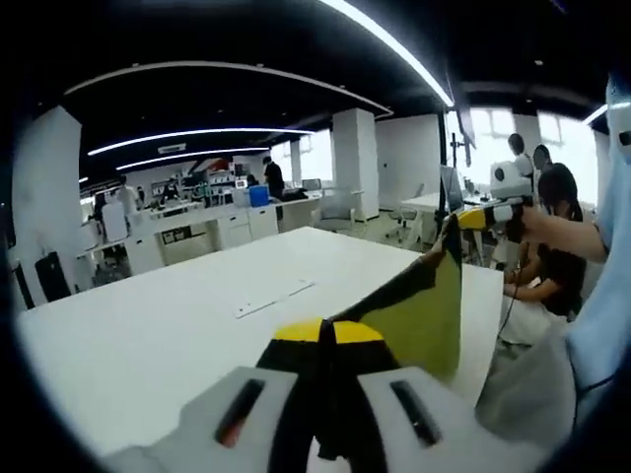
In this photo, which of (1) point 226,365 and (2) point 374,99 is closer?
(1) point 226,365

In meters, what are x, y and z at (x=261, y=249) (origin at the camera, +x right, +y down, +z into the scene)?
(-0.321, 0.095, 1.021)

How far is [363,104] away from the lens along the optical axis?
13.450ft

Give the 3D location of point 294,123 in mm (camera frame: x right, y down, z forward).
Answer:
(-853, -2987, 5201)

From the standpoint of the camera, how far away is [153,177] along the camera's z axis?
4.541 meters

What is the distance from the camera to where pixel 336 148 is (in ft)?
15.128

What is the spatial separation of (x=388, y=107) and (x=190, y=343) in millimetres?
5412

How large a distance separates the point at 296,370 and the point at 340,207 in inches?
119.90

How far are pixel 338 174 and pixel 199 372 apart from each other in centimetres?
476.1

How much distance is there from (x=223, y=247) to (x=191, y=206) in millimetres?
2780

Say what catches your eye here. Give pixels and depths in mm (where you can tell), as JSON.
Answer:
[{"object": "garment", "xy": [419, 310]}, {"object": "table", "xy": [148, 340]}, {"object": "template", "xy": [275, 297], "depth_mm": 602}]

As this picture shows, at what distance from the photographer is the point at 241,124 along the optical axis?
4486 millimetres

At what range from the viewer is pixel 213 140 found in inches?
204.67

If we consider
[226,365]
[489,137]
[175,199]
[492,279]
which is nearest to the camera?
[226,365]

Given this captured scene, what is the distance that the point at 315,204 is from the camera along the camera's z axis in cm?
329.3

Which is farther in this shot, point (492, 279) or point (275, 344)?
point (492, 279)

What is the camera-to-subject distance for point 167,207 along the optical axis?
3.947 metres

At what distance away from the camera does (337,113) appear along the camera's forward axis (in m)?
4.378
